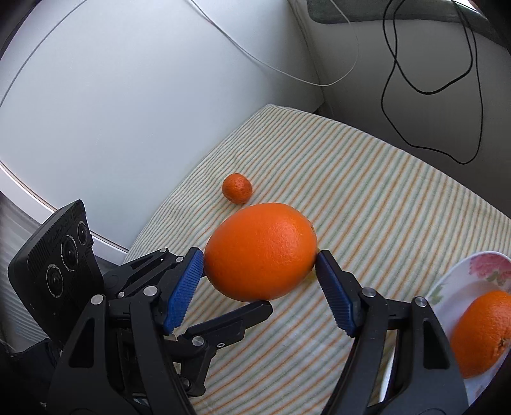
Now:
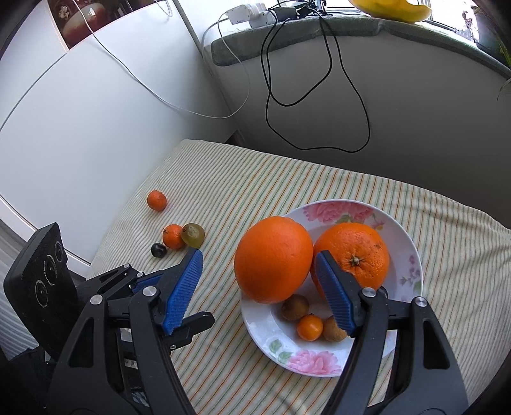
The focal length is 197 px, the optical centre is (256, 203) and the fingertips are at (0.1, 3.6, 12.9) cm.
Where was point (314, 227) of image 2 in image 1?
[470, 283]
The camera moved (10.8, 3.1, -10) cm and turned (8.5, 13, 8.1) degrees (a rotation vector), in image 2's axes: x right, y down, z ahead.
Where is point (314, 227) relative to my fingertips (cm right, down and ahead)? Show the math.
Same point in image 1: (470, 283)
Lens distortion: too large to triangulate
Depth by eye ≈ 20.8 cm
Right of the camera ≈ 6.3 cm
Down from the camera ≈ 2.7 cm
Offset = (right, down, depth) − fingertips = (6.3, 2.7, 20.8) − (0.1, 3.6, 12.9) = (6.2, -0.9, 7.9) cm
Between the fingers? no
